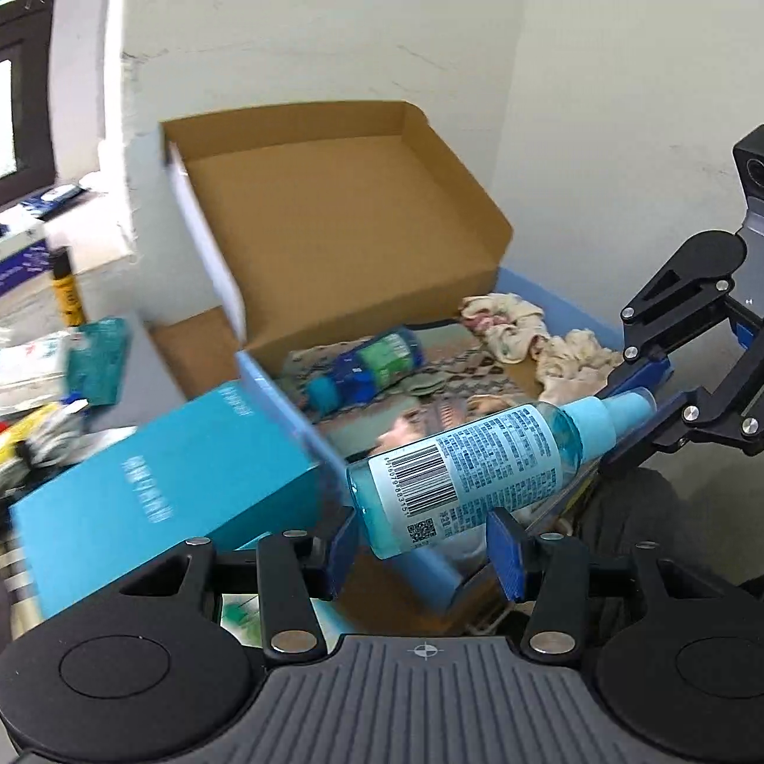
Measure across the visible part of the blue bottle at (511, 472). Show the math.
True size ≈ 3.6 cm
Edges: (491, 415), (523, 506)
Size in pixels = sqrt((523 - 491)^2 + (506 - 415)^2) = 96 px
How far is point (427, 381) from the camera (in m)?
0.382
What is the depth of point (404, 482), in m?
0.145
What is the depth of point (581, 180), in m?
0.578
